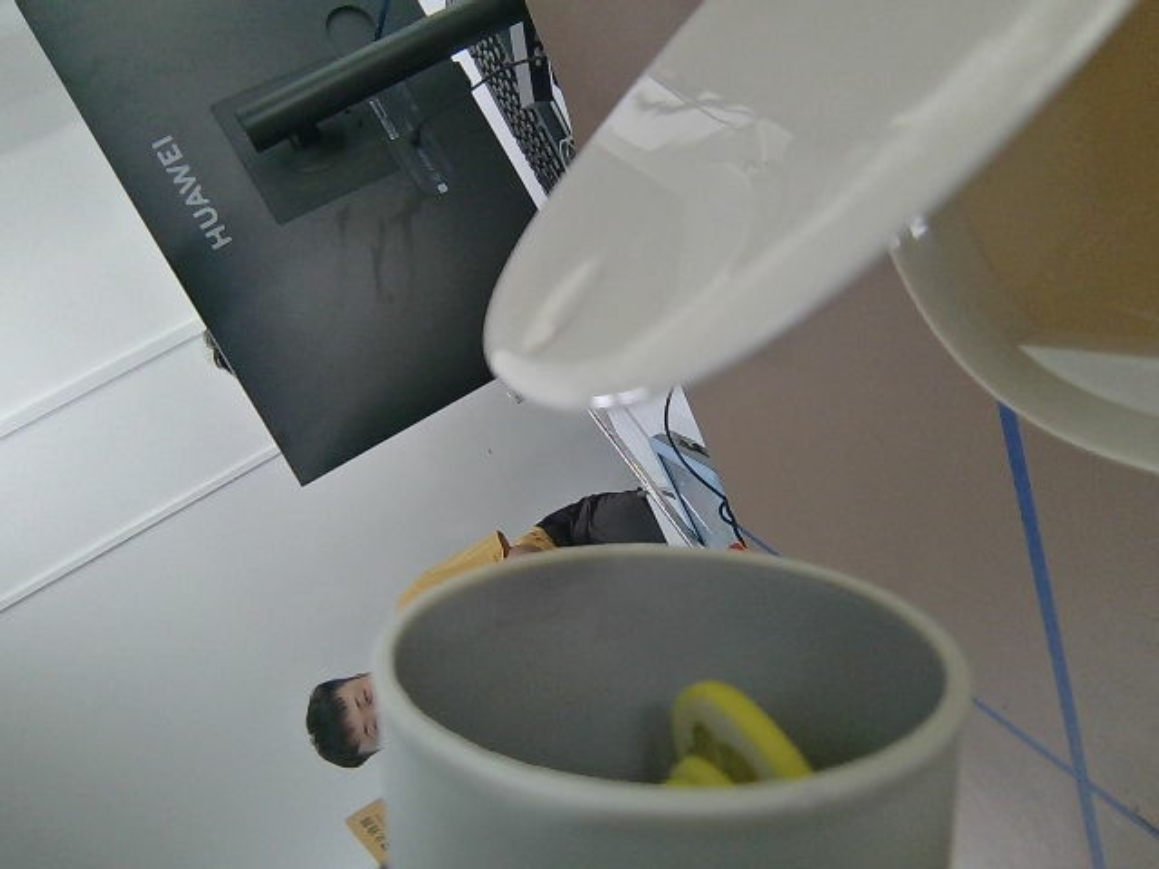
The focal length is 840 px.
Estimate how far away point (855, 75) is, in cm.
8.4
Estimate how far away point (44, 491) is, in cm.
237.8
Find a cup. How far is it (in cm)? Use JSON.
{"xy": [533, 678], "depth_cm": 15.3}
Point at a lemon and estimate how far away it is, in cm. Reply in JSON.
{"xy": [721, 728], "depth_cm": 13.0}
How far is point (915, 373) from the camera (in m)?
0.46
